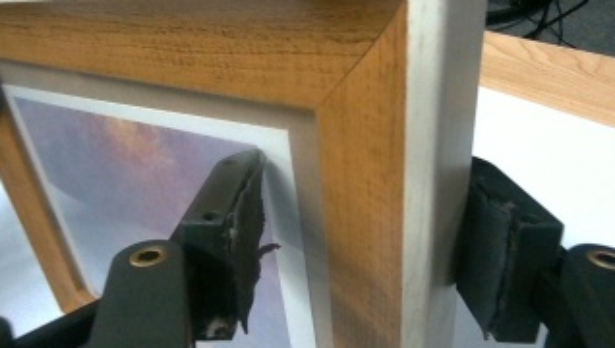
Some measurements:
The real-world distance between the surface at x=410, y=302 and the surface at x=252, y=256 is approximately 1.2 in.
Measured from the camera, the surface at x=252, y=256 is 3.2 in away.
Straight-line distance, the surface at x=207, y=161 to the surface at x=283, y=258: 1.3 in.
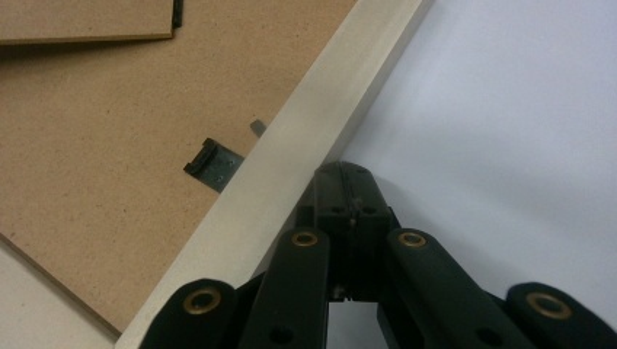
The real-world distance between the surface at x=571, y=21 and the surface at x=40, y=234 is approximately 9.9 in.
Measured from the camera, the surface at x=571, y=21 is 5.6 in away.
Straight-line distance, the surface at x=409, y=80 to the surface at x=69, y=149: 6.5 in.
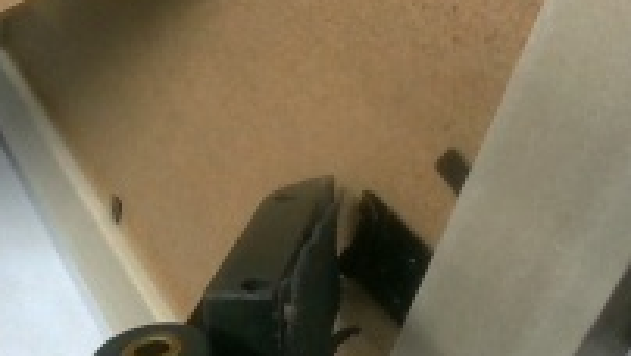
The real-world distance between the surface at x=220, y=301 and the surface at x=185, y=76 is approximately 4.3 in.
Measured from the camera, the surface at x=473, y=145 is 3.6 in away.
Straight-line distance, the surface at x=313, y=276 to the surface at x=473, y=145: 1.1 in.
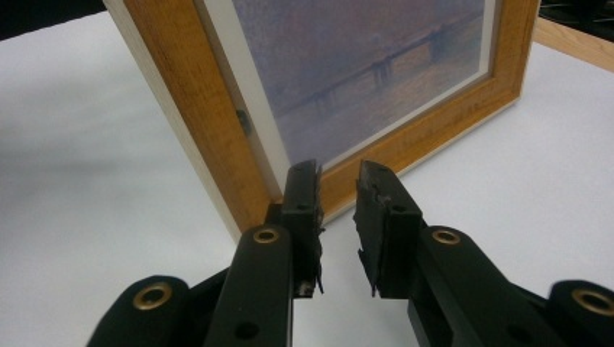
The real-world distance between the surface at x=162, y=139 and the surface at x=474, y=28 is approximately 9.3 in.
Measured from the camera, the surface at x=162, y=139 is 10.1 in away.
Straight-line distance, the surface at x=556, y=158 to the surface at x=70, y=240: 13.4 in.
